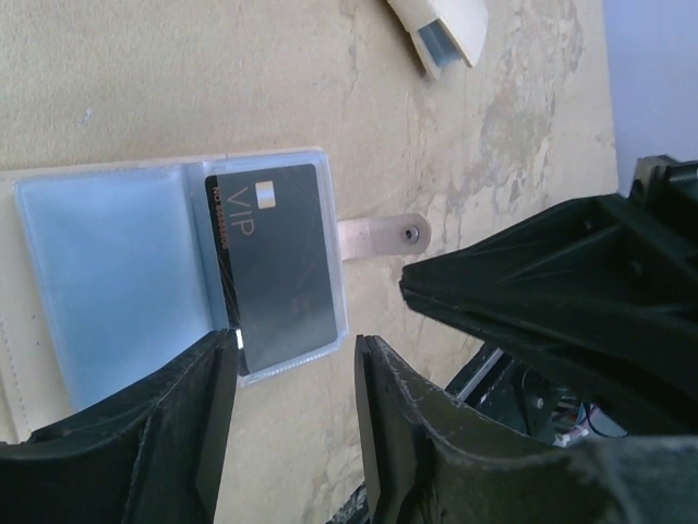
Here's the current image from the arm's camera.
Please verify whether the lens is less than 0.65 metres from the point at (x=473, y=99).
yes
How far is the point at (x=292, y=150) away from the point at (x=677, y=87)? Roughly is fine.
0.56 metres
I want to know how far the point at (x=28, y=287) is from the camera. Roughly is fine.
0.15 metres
what is distance of the point at (x=218, y=90) to the camera
Roughly is fine.
0.20 metres
What is the depth value of the point at (x=104, y=207)? Roughly is fine.
0.16 metres
Estimate, in the real 3D scene, the distance from the point at (x=218, y=90) to the point at (x=28, y=287). Roughly is fine.
0.11 metres
